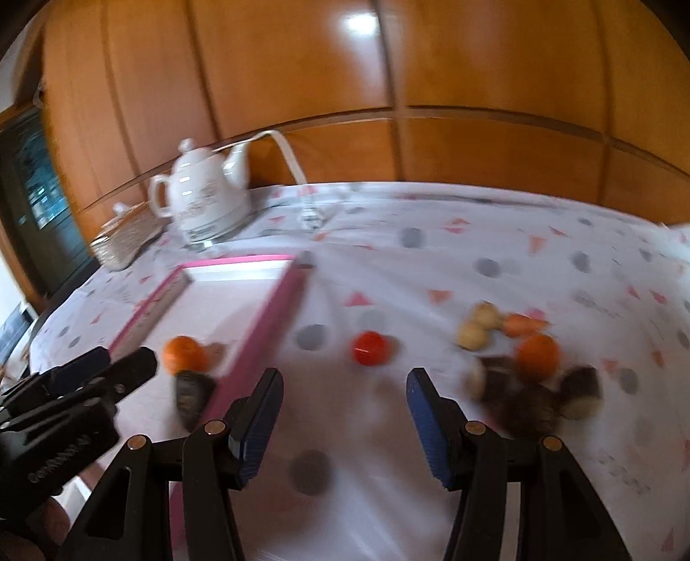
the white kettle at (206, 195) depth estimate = 40.3 centimetres.
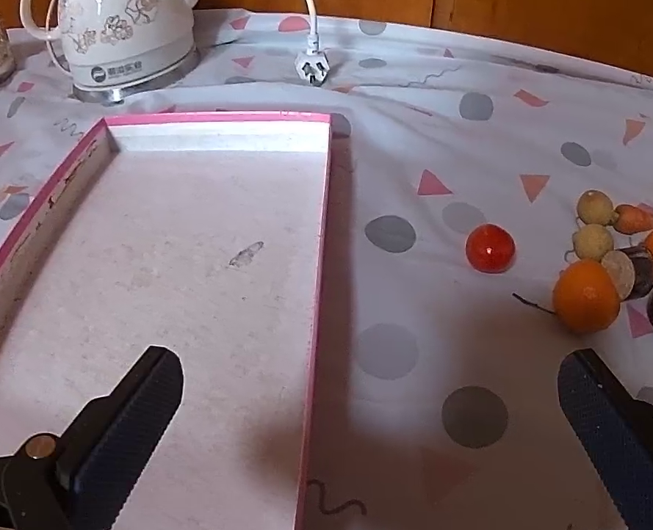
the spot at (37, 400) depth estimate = 18.3 centimetres.
